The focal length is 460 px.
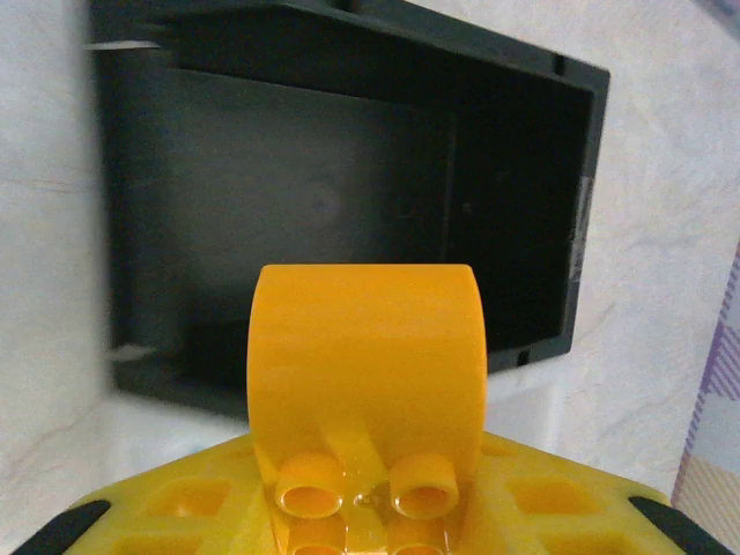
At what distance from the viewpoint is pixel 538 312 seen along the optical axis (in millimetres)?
203

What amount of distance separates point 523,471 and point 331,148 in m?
0.17

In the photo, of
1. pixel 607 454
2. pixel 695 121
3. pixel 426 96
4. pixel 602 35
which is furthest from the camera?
pixel 607 454

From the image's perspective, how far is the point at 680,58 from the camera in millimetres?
356

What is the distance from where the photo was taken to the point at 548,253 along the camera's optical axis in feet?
0.65

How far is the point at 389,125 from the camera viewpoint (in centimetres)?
21.7

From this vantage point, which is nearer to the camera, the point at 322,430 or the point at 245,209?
the point at 322,430

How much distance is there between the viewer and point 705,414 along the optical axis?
1.834 feet

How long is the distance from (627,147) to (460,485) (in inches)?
13.90

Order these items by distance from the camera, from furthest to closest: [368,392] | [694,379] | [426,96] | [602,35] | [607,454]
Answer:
[694,379], [607,454], [602,35], [426,96], [368,392]

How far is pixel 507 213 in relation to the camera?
8.36 inches

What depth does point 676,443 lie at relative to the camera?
520 millimetres

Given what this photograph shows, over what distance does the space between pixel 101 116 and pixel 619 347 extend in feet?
1.35

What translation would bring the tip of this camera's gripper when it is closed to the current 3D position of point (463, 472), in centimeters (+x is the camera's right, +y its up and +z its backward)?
(1.4, 0.6, 2.4)

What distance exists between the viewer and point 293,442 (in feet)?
0.22

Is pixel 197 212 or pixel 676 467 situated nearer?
pixel 197 212

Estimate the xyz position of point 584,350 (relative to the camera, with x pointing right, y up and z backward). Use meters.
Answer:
(0.178, -0.058, -0.363)

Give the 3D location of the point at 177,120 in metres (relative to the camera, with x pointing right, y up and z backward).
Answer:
(-0.069, 0.059, -0.168)

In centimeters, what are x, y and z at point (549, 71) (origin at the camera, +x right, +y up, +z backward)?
(7.0, 7.8, -16.8)

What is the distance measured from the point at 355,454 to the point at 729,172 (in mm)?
547

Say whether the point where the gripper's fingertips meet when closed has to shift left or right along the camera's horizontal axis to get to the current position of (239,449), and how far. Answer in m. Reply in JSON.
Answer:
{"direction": "left", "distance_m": 0.022}

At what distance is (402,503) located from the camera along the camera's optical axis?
0.223 ft

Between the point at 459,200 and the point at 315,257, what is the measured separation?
8.2 cm

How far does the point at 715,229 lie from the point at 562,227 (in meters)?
0.39

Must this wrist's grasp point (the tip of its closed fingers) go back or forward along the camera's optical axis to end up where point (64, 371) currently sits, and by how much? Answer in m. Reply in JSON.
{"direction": "forward", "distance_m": 0.072}

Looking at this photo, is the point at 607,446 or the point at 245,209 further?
the point at 607,446

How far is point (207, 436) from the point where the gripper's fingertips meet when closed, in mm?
133
